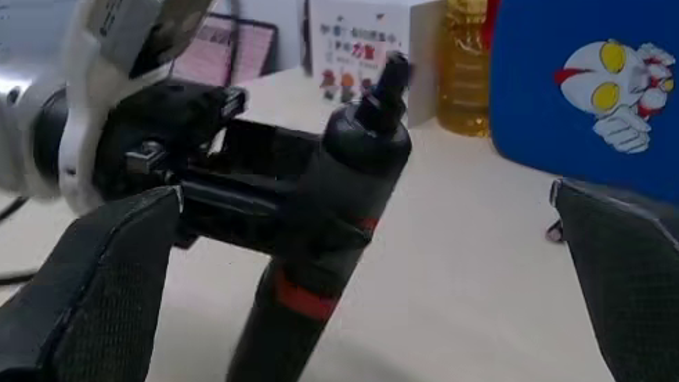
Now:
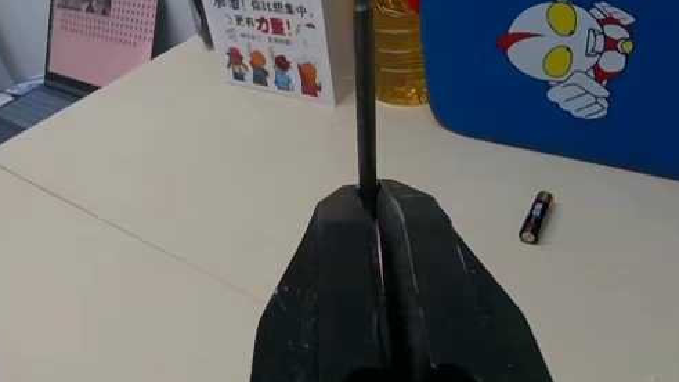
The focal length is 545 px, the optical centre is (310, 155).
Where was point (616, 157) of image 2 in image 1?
[654, 192]
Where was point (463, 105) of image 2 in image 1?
[519, 133]
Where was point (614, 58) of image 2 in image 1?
[656, 96]
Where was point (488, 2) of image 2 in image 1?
[550, 39]
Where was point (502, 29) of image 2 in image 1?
[559, 64]
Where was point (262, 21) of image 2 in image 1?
[357, 47]
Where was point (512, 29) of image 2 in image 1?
[567, 65]
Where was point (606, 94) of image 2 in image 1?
[647, 129]
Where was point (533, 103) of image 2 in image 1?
[580, 135]
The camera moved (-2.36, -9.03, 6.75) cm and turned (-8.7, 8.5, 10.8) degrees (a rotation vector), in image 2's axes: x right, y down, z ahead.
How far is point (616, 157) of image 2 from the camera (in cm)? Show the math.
Match in image 1: (654, 192)
Lens distortion: small
With the camera's turn undone = (654, 192) rotated by (8.7, -8.5, -10.8) degrees = (546, 56)
Shift in y = 56 - 157 = -101 px
Pixels from centre = 56 - 155 = -99 px
Depth = (focal length × move down - pixels from centre × move ahead) / shift = (545 × (-9.03) - (-99) × 6.75) / (-101) = (-4921.35 - (-668.25)) / (-101) = -4253.1 / (-101) = 42.1 cm
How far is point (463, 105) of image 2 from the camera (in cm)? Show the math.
Match in image 1: (519, 133)
Lens distortion: small
With the camera's turn undone = (519, 133) rotated by (8.7, -8.5, -10.8) degrees = (419, 21)
Shift in y = 21 - 105 = -84 px
Pixels from centre = 21 - 155 = -134 px
Depth = (focal length × move down - pixels from centre × move ahead) / shift = (545 × (-9.03) - (-134) × 6.75) / (-84) = (-4921.35 - (-904.5)) / (-84) = -4016.85 / (-84) = 47.8 cm
